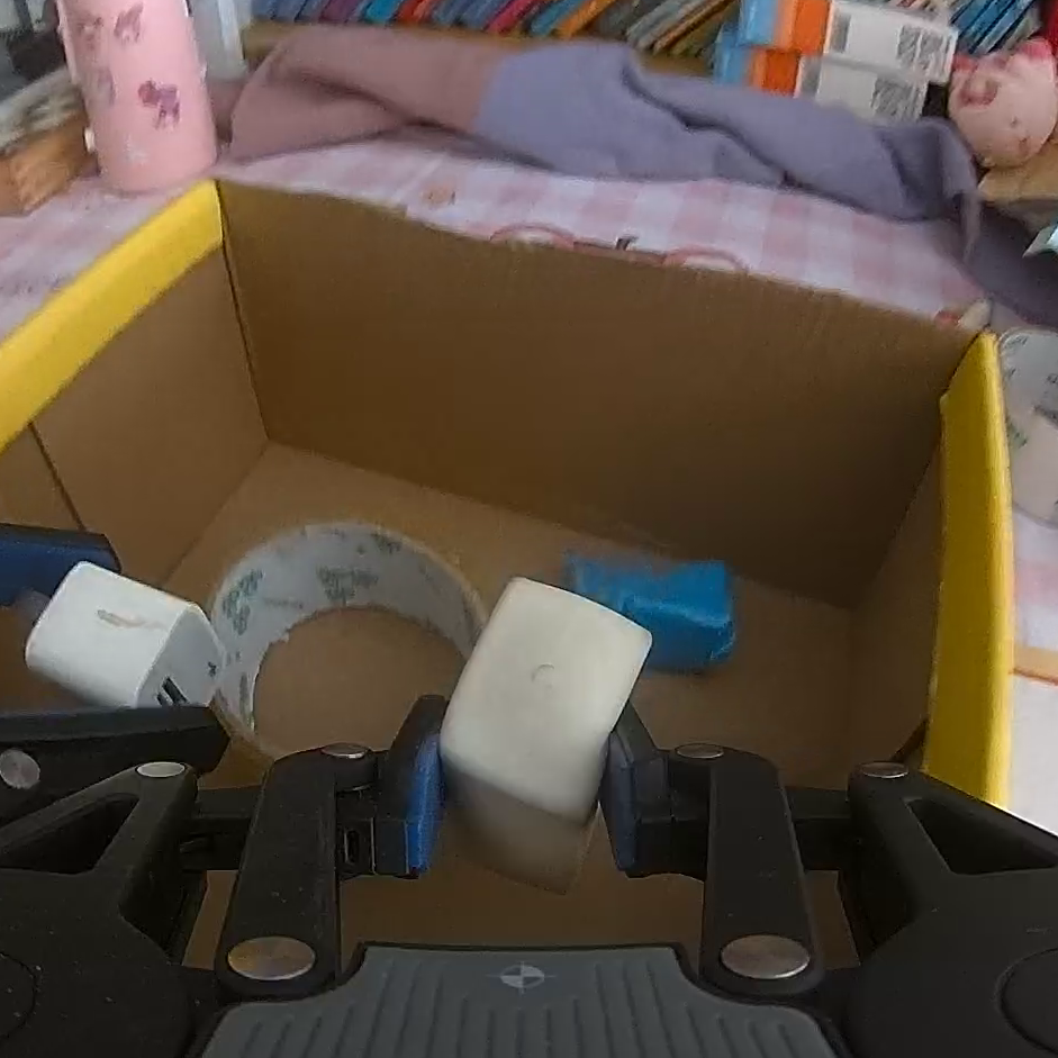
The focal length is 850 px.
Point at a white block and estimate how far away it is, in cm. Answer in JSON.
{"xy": [545, 699], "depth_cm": 12.4}
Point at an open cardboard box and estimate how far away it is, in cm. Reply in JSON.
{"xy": [545, 373], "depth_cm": 24.5}
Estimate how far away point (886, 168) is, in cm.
45.3
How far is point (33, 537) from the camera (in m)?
0.153
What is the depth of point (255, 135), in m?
0.502
